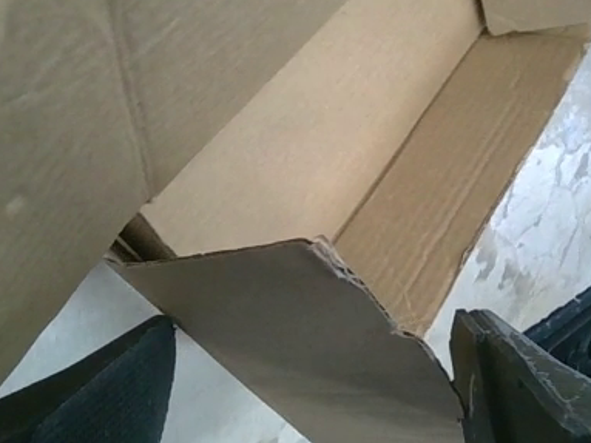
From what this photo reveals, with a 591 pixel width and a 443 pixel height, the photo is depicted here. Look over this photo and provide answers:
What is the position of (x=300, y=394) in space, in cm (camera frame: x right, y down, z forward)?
(0.1, 4.0, 15.5)

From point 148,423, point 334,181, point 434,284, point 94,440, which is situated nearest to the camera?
point 94,440

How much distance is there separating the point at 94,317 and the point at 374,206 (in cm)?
10.4

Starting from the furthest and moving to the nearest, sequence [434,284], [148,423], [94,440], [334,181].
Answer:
1. [334,181]
2. [434,284]
3. [148,423]
4. [94,440]

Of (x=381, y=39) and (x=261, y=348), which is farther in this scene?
(x=381, y=39)

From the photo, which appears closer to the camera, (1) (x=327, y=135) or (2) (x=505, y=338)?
(2) (x=505, y=338)

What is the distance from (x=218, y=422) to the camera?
0.799ft

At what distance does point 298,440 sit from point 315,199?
0.11m

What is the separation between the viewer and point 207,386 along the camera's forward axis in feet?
0.78

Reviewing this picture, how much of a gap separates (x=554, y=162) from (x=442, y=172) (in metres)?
0.18

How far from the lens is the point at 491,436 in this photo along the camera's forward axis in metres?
0.12

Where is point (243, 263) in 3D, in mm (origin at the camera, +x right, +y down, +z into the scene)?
(-9, 7, 120)

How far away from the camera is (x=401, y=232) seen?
0.23 meters

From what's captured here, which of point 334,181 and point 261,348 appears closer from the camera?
point 261,348

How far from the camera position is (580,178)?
1.390 ft

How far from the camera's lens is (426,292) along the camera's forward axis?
0.21m

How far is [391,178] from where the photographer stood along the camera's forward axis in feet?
0.82

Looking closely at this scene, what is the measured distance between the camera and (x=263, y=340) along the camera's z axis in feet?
0.46

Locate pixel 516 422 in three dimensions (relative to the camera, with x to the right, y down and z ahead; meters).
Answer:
(0.037, 0.034, 0.110)

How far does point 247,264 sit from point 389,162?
146 mm

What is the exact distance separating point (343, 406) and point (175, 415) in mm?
94

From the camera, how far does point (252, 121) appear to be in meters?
0.21

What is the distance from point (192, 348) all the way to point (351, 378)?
0.326ft
